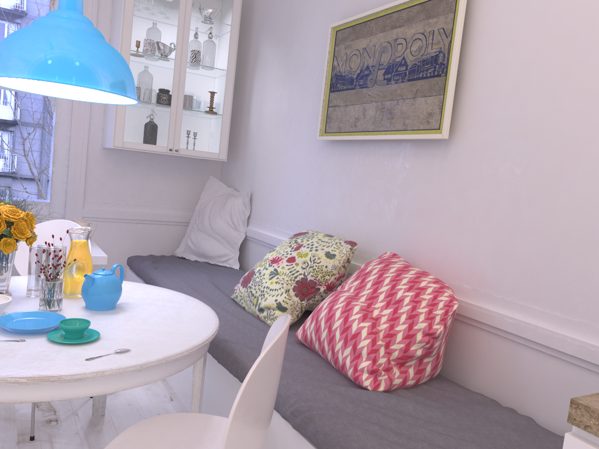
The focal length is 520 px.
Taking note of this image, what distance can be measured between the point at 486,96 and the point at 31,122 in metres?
6.10

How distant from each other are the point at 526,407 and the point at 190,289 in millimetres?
1817

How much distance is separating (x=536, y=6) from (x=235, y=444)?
1.72m

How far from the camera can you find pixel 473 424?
5.28 ft

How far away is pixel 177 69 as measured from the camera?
3.60m

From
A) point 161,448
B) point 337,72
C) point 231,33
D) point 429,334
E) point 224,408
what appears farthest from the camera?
point 231,33

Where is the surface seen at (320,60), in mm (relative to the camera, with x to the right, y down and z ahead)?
(125, -958, 3030)

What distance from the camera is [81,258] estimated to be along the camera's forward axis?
197 cm

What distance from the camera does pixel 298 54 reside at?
128 inches

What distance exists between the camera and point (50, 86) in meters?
2.26

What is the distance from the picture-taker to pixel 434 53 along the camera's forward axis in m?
2.15

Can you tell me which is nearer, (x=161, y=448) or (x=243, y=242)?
(x=161, y=448)

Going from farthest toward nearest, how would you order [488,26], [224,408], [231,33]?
[231,33]
[224,408]
[488,26]

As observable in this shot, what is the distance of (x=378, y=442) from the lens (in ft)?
4.63

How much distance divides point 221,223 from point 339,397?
2.31 meters

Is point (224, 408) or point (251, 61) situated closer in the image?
point (224, 408)

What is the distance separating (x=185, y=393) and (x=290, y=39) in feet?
7.36

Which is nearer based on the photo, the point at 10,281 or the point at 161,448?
the point at 161,448

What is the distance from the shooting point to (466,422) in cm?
161

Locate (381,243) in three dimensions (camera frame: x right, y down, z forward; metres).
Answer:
(0.39, 0.09, 2.48)

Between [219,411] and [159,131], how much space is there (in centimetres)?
211

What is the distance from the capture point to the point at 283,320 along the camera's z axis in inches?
52.8

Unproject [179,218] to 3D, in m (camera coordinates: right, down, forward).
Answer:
(-0.95, -0.04, 4.13)
